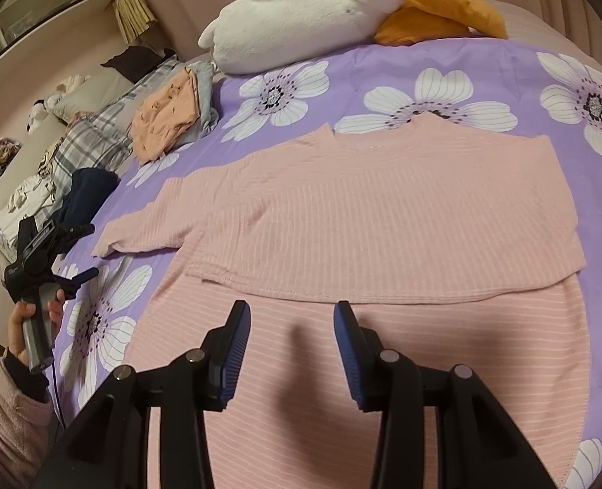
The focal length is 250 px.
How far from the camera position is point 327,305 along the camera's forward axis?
16.4cm

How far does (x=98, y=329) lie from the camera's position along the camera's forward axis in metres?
0.249

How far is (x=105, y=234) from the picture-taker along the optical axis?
412 mm

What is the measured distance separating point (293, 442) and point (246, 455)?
0.116 feet

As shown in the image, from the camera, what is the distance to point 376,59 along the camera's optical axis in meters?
0.310

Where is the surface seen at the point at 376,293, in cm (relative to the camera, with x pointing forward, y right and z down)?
(15.3, 4.8, 3.1)

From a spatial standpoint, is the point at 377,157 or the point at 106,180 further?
the point at 106,180

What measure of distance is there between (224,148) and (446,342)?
0.411 metres

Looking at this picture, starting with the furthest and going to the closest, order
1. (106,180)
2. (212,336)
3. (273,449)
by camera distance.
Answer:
(106,180) > (273,449) > (212,336)

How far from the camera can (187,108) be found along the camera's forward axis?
18.59 inches

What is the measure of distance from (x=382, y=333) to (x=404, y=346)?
0.64 inches

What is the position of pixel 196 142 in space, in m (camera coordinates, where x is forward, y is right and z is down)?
(0.507, -0.236, -0.232)

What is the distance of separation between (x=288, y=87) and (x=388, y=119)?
233 mm

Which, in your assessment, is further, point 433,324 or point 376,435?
point 433,324

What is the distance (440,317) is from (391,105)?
289 mm

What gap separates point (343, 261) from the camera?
17.7 cm

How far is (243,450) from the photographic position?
12.0 cm

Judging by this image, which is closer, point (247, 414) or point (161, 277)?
point (247, 414)

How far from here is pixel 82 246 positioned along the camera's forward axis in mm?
469

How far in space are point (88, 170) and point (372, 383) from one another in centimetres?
88.9

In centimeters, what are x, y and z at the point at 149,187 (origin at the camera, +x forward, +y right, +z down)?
(45.4, -31.6, -12.0)

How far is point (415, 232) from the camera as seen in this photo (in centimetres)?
16.7

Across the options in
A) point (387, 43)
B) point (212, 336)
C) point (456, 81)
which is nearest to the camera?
point (212, 336)
